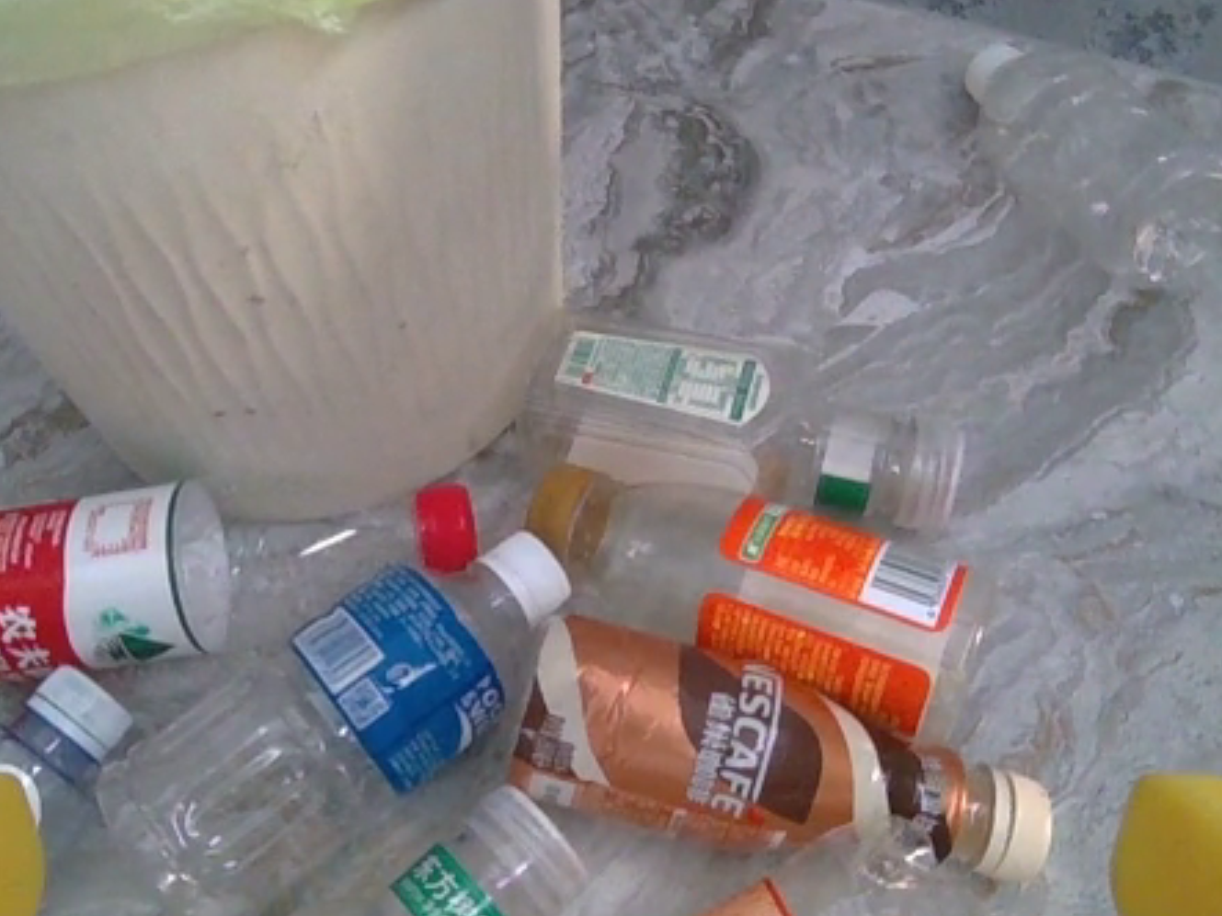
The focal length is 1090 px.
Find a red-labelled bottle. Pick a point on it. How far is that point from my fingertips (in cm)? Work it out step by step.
Where the fingertips would meet: pixel (572, 836), depth ≈ 9.3 cm
Red-labelled bottle: pixel (51, 589), depth ≈ 36.3 cm
Forward = object depth - fingertip depth = 36.3 - 9.3 = 27.0 cm
Right of the fingertips ≈ -17.2 cm
Down from the fingertips ≈ 1.9 cm
Straight-line distance = √(forward² + right² + down²) = √(27.0² + (-17.2)² + 1.9²) = 32.1 cm
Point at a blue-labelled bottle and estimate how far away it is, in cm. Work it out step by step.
Location: (393, 680)
Edges: (147, 866), (562, 568)
Apparent span = √((562 - 147)² + (866 - 568)²) = 511 px
Physical span ≈ 15.7 cm
Depth = focal length × physical span / apparent span = 1090 × 15.7 / 511 = 33.5 cm
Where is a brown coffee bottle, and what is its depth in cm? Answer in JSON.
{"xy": [724, 743], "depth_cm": 31.7}
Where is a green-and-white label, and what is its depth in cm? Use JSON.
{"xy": [682, 387], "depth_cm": 39.5}
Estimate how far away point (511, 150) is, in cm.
35.5
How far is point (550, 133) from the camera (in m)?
0.386
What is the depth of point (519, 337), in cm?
42.6
